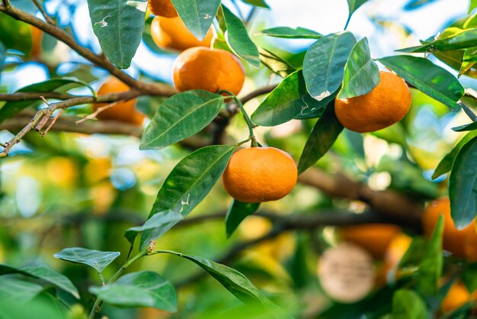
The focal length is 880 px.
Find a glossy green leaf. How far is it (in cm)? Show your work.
Position in the image: (183, 191)
Edges: (132, 242), (224, 146)
Size in the image = √((224 - 132)² + (242 - 146)²) = 133 px
Physical size ≈ 9.9 cm
Distance from the camera = focal length × physical size / size in the image = 880 × 9.9 / 133 = 65.5 cm
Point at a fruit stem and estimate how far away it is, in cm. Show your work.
Position in the image: (244, 116)
Edges: (229, 91), (257, 145)
Size in the image = √((257 - 229)² + (145 - 91)²) = 61 px
Physical size ≈ 4.8 cm
Distance from the camera = focal length × physical size / size in the image = 880 × 4.8 / 61 = 69.2 cm
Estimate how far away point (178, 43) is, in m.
0.808
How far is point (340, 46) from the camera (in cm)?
66.1
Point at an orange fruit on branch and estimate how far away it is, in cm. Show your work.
Position in the image: (376, 105)
Edges: (340, 122), (408, 90)
Size in the image = √((408 - 340)² + (122 - 90)²) = 75 px
Physical size ≈ 5.7 cm
Distance from the camera = focal length × physical size / size in the image = 880 × 5.7 / 75 = 66.9 cm
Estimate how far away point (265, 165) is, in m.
0.656
